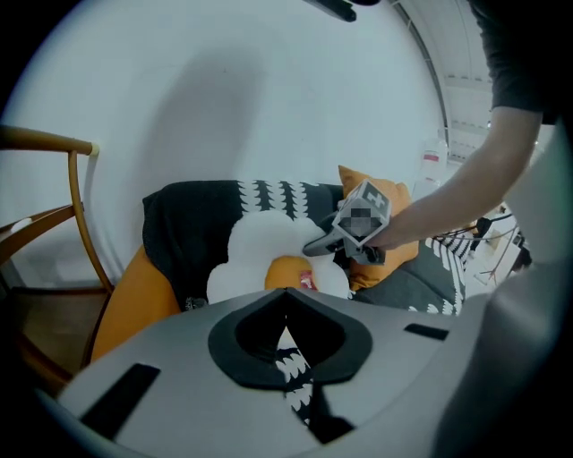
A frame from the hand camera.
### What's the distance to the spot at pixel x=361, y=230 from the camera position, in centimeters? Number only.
19.8

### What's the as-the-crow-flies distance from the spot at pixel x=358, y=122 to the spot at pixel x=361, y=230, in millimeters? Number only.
521

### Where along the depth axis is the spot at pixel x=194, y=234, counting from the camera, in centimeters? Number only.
24.1

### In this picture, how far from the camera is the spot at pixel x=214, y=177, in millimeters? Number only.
296

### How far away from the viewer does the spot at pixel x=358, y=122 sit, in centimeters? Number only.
44.1

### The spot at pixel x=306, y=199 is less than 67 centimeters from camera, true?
Yes

